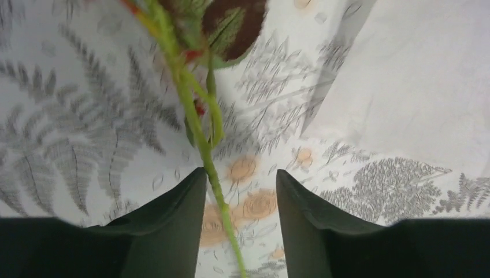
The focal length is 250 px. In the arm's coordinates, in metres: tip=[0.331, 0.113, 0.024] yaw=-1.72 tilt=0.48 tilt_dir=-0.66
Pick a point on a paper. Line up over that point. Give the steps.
Paper: pixel (405, 105)
Spot straight below the gripper: (236, 157)
Offset right in the image ~ 0.124 m
Offset up in the image ~ 0.028 m
Image right, in the arm's axes = (cos(yaw), sin(yaw)) = (cos(-1.72), sin(-1.72)) = (-0.149, -0.989)
Image up, in the arm's axes = (-sin(yaw), cos(yaw)) = (0.989, -0.149)
Move = offset right * image right + offset up * image up = 0.124 * (-0.149, -0.989) + 0.028 * (0.989, -0.149) = (0.009, -0.127) m
Target = tip + move = (0.331, 0.113) + (0.009, -0.127) = (0.340, -0.014) m
Distance to move = sqrt(0.009**2 + (-0.127)**2) = 0.127 m
Lined up before moving (within 0.02 m)? 0.127 >= 0.02, so no
